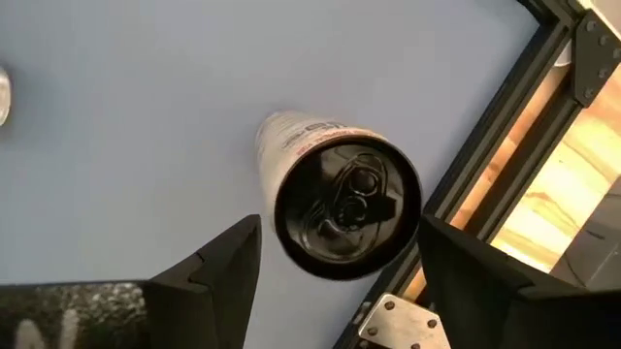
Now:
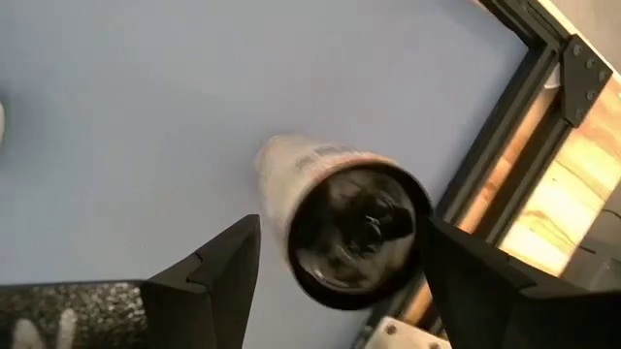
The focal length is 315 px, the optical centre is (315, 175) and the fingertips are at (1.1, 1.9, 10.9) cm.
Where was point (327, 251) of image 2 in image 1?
[315, 224]
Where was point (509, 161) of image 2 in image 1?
[515, 141]
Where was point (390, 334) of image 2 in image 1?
[389, 310]
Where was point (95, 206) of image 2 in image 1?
[99, 185]
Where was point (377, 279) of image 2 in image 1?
[367, 250]
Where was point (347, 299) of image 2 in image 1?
[338, 268]
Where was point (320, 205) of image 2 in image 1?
[307, 179]
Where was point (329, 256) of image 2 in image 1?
[317, 229]
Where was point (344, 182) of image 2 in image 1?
[331, 157]
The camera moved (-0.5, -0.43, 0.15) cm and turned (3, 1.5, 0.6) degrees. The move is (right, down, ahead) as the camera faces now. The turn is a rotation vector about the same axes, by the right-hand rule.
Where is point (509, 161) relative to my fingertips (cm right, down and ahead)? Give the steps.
In image 1: (515, 141)
Lens distortion: small
Without the rotation = (515, 141) rotated by (-3, -1.5, -0.6) degrees = (503, 156)
Disparity in x = 503 - 509 = -6 px, too small to triangulate
Depth ≈ 26.5 cm
Right of the camera ≈ 16.5 cm
Down from the camera ≈ -1.2 cm
Offset = (right, down, depth) - fingertips = (16.5, -1.2, 26.5) - (1.1, 1.9, 10.9) = (15.4, -3.1, 15.6) cm
Would the fingertips close on that exact spot? no
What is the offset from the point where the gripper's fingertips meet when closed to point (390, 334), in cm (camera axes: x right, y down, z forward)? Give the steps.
In image 1: (389, 310)
Lens distortion: small
Without the rotation = (389, 310) rotated by (-3, -1.5, -0.6) degrees = (384, 328)
Disparity in x = 384 - 390 = -6 px, too small to triangulate
Depth ≈ 25.5 cm
Right of the camera = (x - centre x) * depth / focal length = (390 - 315) * 25.5 / 315 = 6.1 cm
Down from the camera = (y - centre y) * depth / focal length = (334 - 175) * 25.5 / 315 = 12.9 cm
Offset = (right, down, depth) - fingertips = (6.1, 12.9, 25.5) - (1.1, 1.9, 10.9) = (5.0, 11.0, 14.6) cm
Would the fingertips close on that exact spot? no
